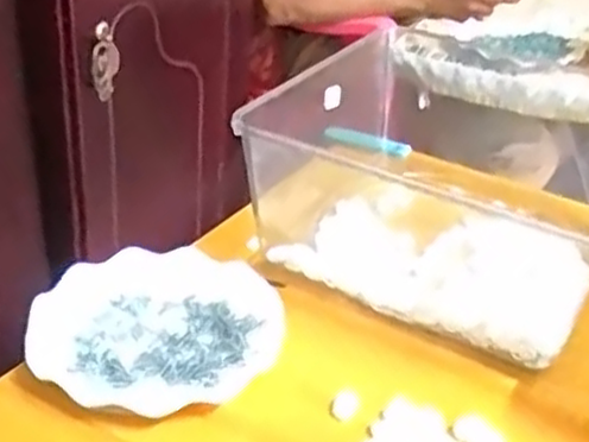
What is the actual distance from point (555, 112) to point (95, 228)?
0.62 metres

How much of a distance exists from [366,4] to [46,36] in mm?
621

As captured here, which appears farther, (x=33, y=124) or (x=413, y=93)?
(x=413, y=93)

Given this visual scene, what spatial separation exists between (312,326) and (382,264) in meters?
0.11

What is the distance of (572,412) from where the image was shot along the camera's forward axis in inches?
23.24

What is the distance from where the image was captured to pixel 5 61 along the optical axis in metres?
0.84

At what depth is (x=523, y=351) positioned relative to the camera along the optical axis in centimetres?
61.4

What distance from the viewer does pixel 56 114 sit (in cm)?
90.3

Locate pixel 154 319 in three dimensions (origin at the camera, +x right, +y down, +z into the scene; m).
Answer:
(-0.109, 0.077, 0.648)

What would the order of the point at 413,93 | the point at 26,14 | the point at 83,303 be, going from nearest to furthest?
the point at 83,303
the point at 26,14
the point at 413,93

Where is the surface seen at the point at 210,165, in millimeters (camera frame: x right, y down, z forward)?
(-125, -82, 1237)

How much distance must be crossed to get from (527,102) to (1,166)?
0.69 meters

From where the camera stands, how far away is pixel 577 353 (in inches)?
25.30

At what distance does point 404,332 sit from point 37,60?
19.33 inches

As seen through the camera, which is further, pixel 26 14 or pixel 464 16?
pixel 464 16

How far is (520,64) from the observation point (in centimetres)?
118.0

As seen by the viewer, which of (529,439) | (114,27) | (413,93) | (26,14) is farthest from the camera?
(413,93)

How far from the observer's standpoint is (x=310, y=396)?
59.2 cm

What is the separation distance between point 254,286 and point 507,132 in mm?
705

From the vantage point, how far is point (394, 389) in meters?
0.60

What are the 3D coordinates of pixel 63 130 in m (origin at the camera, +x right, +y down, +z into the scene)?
(-0.257, -0.101, 0.916)

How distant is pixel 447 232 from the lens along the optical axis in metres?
0.76

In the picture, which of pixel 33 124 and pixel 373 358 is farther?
pixel 33 124
